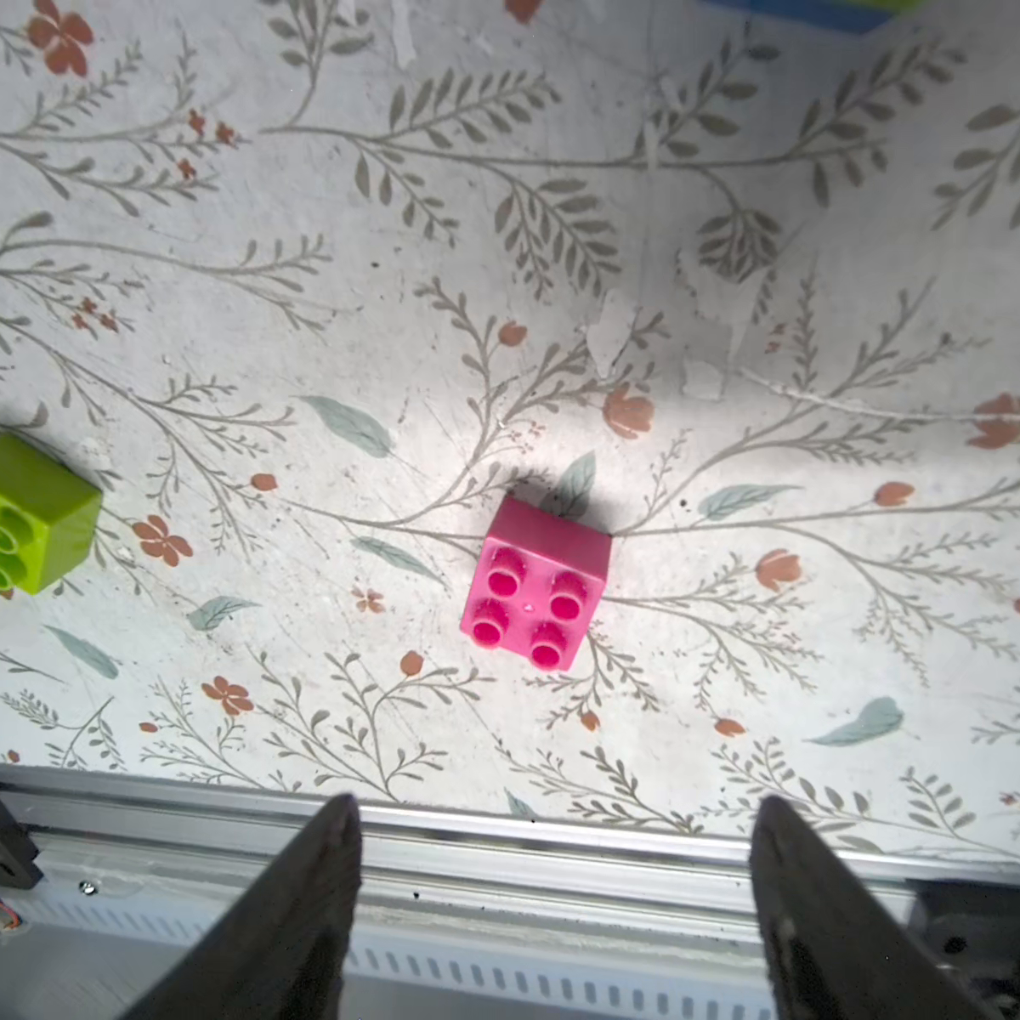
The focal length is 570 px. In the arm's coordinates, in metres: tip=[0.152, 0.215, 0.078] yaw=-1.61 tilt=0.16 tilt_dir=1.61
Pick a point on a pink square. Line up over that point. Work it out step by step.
Pink square: pixel (545, 558)
Where the gripper would land: (604, 611)
Offset right in the image ≈ -0.014 m
Offset up in the image ≈ 0.012 m
Image right, in the arm's axes = (cos(yaw), sin(yaw)) = (cos(-1.61), sin(-1.61)) = (-0.039, -0.999)
Image up, in the arm's axes = (-sin(yaw), cos(yaw)) = (0.999, -0.039)
Move = offset right * image right + offset up * image up = -0.014 * (-0.039, -0.999) + 0.012 * (0.999, -0.039) = (0.013, 0.014) m
Goal = tip + move = (0.152, 0.215) + (0.013, 0.014) = (0.165, 0.229) m
Distance to move = sqrt(0.013^2 + 0.014^2) = 0.019 m
Lined up before the move (within 0.02 m)? 0.019 < 0.02, so yes
